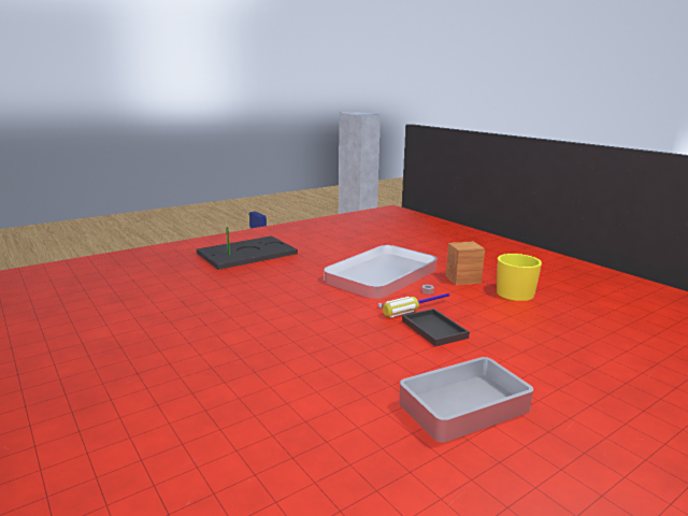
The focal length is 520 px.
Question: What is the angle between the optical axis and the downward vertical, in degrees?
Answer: 71

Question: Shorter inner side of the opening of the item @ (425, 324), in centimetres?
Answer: 5.4

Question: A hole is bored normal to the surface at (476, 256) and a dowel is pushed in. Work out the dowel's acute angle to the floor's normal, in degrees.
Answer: 90

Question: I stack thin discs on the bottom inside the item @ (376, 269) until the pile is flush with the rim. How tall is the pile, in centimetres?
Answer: 1.9

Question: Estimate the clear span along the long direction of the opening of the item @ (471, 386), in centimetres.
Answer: 12.6

